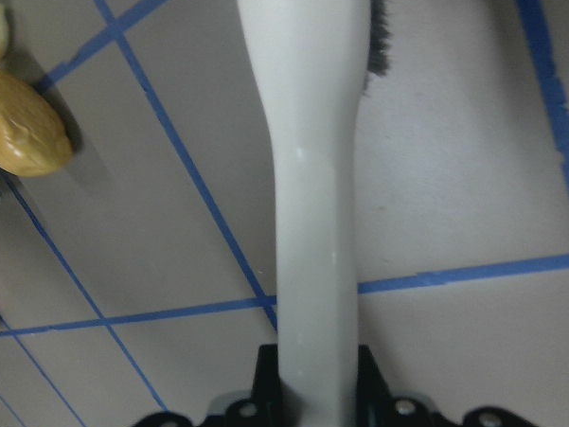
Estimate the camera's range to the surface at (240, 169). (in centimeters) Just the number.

31.7

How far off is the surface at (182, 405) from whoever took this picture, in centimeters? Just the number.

52.0

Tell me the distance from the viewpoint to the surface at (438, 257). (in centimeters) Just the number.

28.4

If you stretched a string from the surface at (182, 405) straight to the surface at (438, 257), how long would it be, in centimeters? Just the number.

37.9

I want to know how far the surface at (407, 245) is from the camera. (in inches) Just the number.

11.4

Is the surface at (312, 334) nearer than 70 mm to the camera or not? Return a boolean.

false

